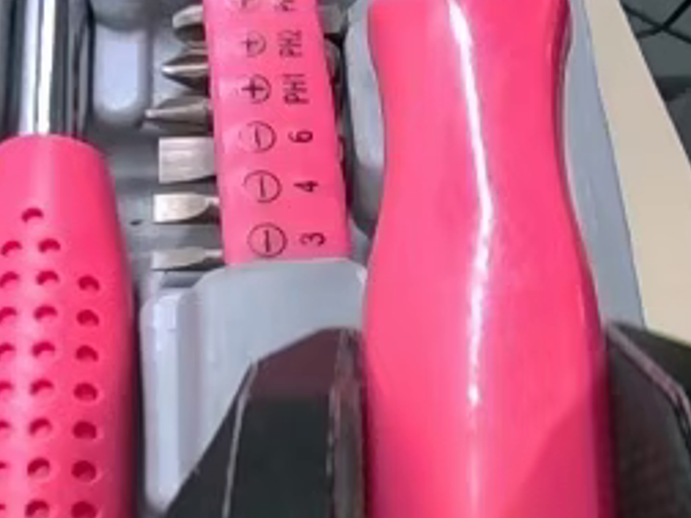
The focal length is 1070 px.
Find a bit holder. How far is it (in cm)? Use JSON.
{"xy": [261, 119], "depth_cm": 12.1}
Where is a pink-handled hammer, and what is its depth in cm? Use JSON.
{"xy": [37, 283], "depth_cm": 10.7}
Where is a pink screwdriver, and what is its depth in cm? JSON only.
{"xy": [478, 423], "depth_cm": 8.3}
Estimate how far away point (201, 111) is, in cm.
12.7
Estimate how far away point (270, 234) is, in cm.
11.5
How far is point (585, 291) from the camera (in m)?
0.091
